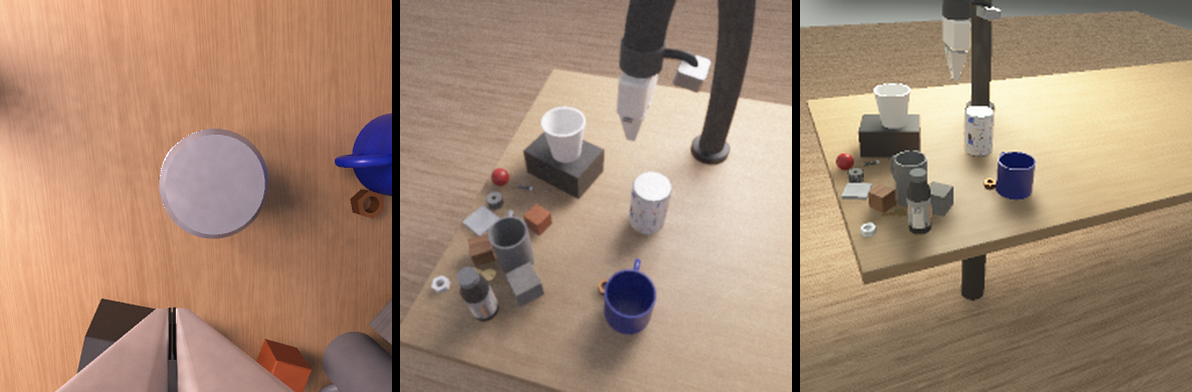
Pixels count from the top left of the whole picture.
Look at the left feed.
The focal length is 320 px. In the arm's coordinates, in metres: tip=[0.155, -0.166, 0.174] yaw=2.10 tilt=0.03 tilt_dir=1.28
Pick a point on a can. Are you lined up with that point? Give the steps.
Can: at (213, 183)
Where the gripper would land: (168, 228)
Error right in the image: about 0.028 m
Error up in the image: about 0.056 m
Image right, in the arm's axes = (cos(yaw), sin(yaw)) = (cos(2.10), sin(2.10)) = (-0.505, 0.863)
Image up, in the arm's axes = (-sin(yaw), cos(yaw)) = (-0.863, -0.505)
Move = error right * image right + error up * image up = 0.028 * (-0.505, 0.863) + 0.056 * (-0.863, -0.505) = (-0.062, -0.004) m
Target = tip + move = (0.155, -0.166) + (-0.062, -0.004) = (0.093, -0.170) m
Distance to move = sqrt((-0.062)^2 + (-0.004)^2) = 0.062 m
Lined up (within 0.02 m)? 0.062 >= 0.02, so no
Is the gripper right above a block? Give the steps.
Block: at (285, 364)
Where the gripper would land: (168, 228)
Error right in the image: about 0.113 m
Error up in the image: about -0.128 m
Image right, in the arm's axes = (cos(yaw), sin(yaw)) = (cos(2.10), sin(2.10)) = (-0.505, 0.863)
Image up, in the arm's axes = (-sin(yaw), cos(yaw)) = (-0.863, -0.505)
Move = error right * image right + error up * image up = 0.113 * (-0.505, 0.863) + (-0.128) * (-0.863, -0.505) = (0.053, 0.162) m
Target = tip + move = (0.155, -0.166) + (0.053, 0.162) = (0.208, -0.004) m
Distance to move = sqrt(0.053^2 + 0.162^2) = 0.170 m
Lined up (within 0.02 m)? 0.170 >= 0.02, so no
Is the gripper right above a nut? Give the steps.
Nut: at (374, 204)
Where the gripper would land: (168, 228)
Error right in the image: about 0.211 m
Error up in the image: about 0.025 m
Image right, in the arm's axes = (cos(yaw), sin(yaw)) = (cos(2.10), sin(2.10)) = (-0.505, 0.863)
Image up, in the arm's axes = (-sin(yaw), cos(yaw)) = (-0.863, -0.505)
Move = error right * image right + error up * image up = 0.211 * (-0.505, 0.863) + 0.025 * (-0.863, -0.505) = (-0.128, 0.169) m
Target = tip + move = (0.155, -0.166) + (-0.128, 0.169) = (0.027, 0.003) m
Distance to move = sqrt((-0.128)^2 + 0.169^2) = 0.212 m
Lined up (within 0.02 m)? 0.212 >= 0.02, so no
